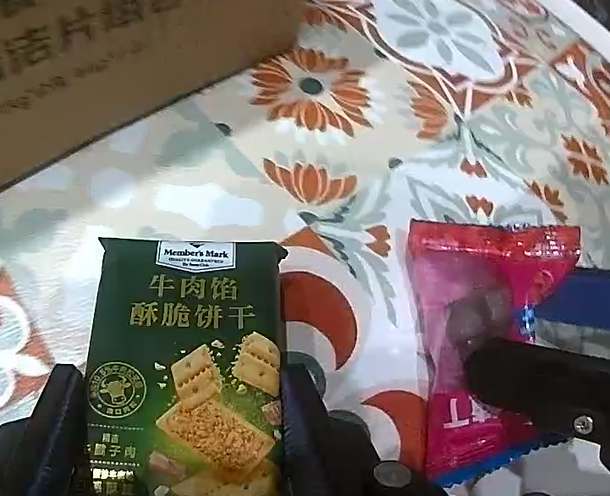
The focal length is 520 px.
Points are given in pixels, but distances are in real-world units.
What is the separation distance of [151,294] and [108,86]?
0.258ft

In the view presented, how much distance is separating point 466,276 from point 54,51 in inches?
5.29

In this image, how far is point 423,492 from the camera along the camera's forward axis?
7.6 centimetres

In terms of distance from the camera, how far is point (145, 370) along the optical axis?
0.358 feet

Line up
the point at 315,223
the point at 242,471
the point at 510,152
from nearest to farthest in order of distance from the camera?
the point at 242,471
the point at 315,223
the point at 510,152

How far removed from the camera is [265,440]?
10.5 centimetres

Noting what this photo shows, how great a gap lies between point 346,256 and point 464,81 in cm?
11.8

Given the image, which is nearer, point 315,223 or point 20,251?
point 20,251

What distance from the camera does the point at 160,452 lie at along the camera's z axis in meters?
0.099

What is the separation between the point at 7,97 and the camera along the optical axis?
129 millimetres

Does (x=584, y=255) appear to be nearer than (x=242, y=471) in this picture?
No

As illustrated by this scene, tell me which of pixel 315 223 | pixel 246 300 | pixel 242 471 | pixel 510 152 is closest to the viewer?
pixel 242 471

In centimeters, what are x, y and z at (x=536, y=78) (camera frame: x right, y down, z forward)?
(12.7, -8.6, 24.6)

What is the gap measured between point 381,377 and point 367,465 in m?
0.071

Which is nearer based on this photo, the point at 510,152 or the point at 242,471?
the point at 242,471

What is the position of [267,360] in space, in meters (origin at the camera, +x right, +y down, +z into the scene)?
(-0.008, 0.025, 0.116)

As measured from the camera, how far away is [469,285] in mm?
143

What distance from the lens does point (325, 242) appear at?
0.568ft

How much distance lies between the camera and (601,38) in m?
0.286

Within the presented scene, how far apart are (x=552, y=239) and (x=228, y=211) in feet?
0.342

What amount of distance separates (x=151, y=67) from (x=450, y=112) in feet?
0.417

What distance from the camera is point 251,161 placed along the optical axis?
0.184 meters

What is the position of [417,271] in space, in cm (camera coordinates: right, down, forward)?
(3.5, 0.7, 15.8)
